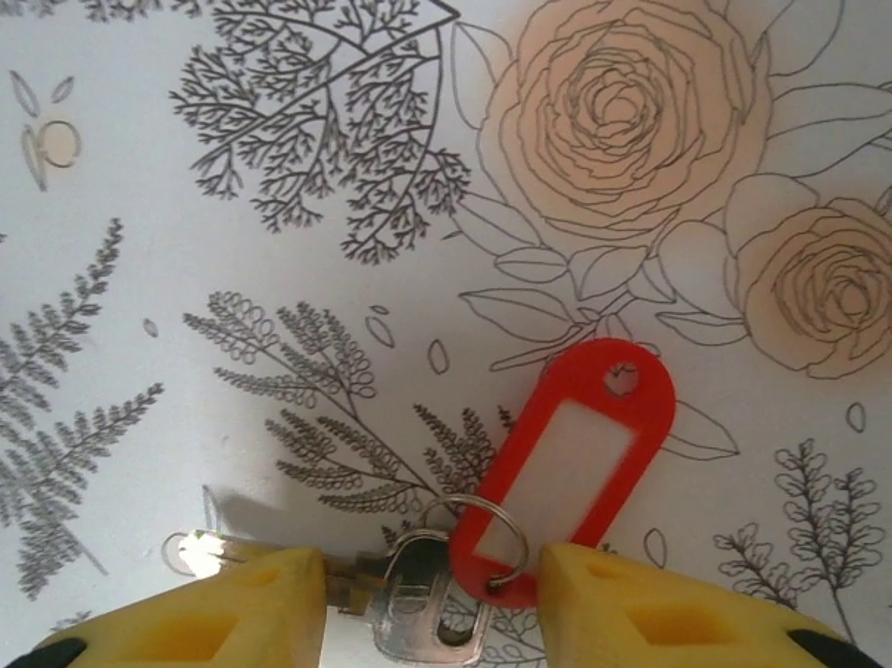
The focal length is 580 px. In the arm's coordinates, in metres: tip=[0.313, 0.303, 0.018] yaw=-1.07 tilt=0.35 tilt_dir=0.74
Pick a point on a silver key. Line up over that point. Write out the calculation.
Silver key: at (424, 601)
Where the gripper would land: (434, 559)
Offset right in the image ~ -0.002 m
Offset up in the image ~ -0.008 m
Image right, in the arm's axes = (cos(yaw), sin(yaw)) = (cos(-1.07), sin(-1.07)) = (0.480, -0.877)
Image up, in the arm's axes = (-sin(yaw), cos(yaw)) = (0.877, 0.480)
Move = offset right * image right + offset up * image up = -0.002 * (0.480, -0.877) + (-0.008) * (0.877, 0.480) = (-0.008, -0.002) m
Target = tip + move = (0.313, 0.303) + (-0.008, -0.002) = (0.305, 0.301) m
Length of the move = sqrt((-0.008)**2 + (-0.002)**2) = 0.008 m
Lined up already (within 0.02 m)? 0.008 < 0.02, so yes
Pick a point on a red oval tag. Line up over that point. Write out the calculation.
Red oval tag: at (576, 442)
Where the gripper would land: (434, 559)
Offset right in the image ~ 0.023 m
Offset up in the image ~ 0.021 m
Image right, in the arm's axes = (cos(yaw), sin(yaw)) = (cos(-1.07), sin(-1.07)) = (0.480, -0.877)
Image up, in the arm's axes = (-sin(yaw), cos(yaw)) = (0.877, 0.480)
Move = offset right * image right + offset up * image up = 0.023 * (0.480, -0.877) + 0.021 * (0.877, 0.480) = (0.029, -0.010) m
Target = tip + move = (0.313, 0.303) + (0.029, -0.010) = (0.342, 0.293) m
Length of the move = sqrt(0.029**2 + (-0.010)**2) = 0.031 m
Lined up already (within 0.02 m)? 0.031 >= 0.02, so no
